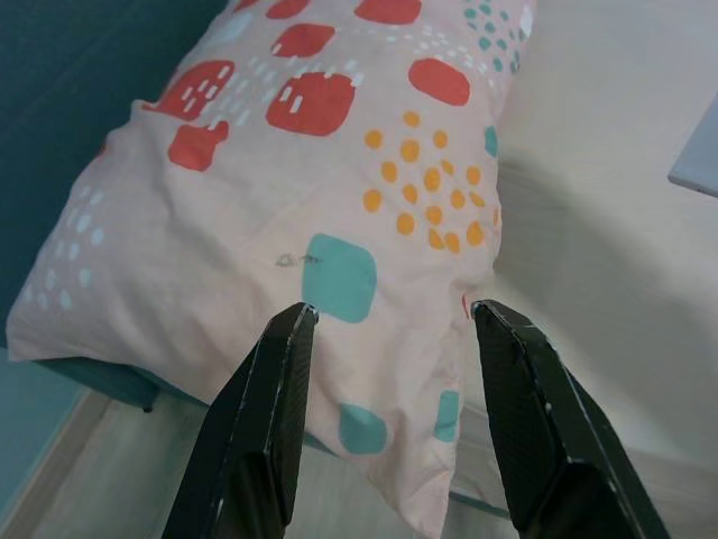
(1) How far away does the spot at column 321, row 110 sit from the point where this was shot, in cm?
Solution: approximately 33.7 cm
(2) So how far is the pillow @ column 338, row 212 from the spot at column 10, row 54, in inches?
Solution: approximately 13.2 in
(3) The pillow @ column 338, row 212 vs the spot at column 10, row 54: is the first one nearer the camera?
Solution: yes
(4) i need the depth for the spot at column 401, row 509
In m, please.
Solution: approximately 0.284 m
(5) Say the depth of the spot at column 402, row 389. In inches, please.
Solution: approximately 10.9 in
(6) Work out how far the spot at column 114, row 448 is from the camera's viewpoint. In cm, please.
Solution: approximately 78.1 cm
